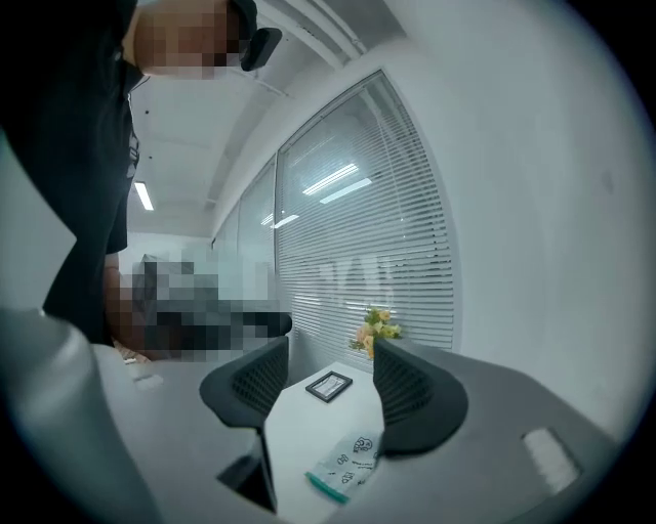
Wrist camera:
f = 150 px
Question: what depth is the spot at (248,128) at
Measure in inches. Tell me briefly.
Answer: Seen from the camera, the spot at (248,128) lies at a depth of 75.2 in.

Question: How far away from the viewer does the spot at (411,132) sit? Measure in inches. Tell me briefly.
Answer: The depth of the spot at (411,132) is 20.2 in.

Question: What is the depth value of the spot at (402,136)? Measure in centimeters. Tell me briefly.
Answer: From where the picture was taken, the spot at (402,136) is about 54.3 cm away.

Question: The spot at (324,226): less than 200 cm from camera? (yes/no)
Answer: Yes.

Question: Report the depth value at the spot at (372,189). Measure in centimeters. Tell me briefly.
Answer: The estimated depth of the spot at (372,189) from the camera is 64.9 cm.

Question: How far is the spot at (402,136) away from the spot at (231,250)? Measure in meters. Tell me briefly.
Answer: The real-world distance between the spot at (402,136) and the spot at (231,250) is approximately 2.529 m.

